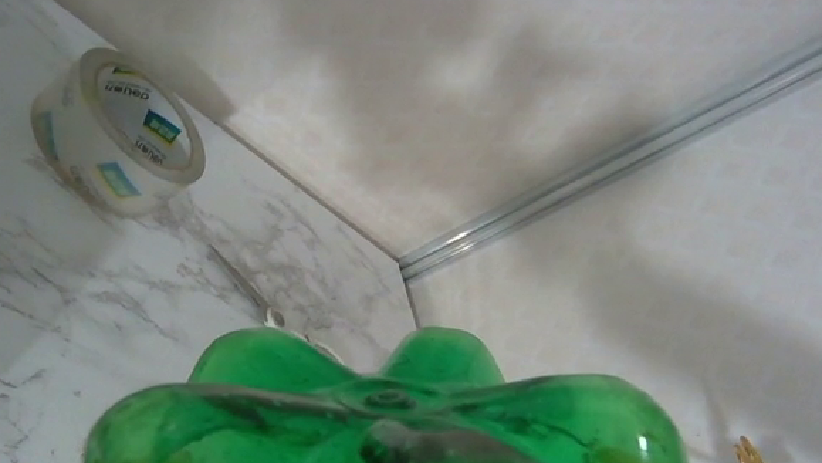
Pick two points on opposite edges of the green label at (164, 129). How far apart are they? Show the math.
Physical size ≈ 2.8 cm
Opposite edges: (147, 115), (176, 138)
Size in pixels = √((176 − 147)² + (138 − 115)²) = 37 px
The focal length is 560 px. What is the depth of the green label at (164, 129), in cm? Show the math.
Depth = focal length × physical size ÷ size in pixels = 560 × 2.8 ÷ 37 = 42.4 cm
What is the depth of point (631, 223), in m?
0.737
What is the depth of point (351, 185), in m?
0.696
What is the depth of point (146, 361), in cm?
34.7
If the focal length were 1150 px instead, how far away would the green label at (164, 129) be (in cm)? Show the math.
Depth = focal length × physical size ÷ size in pixels = 1150 × 2.8 ÷ 37 = 87.0 cm
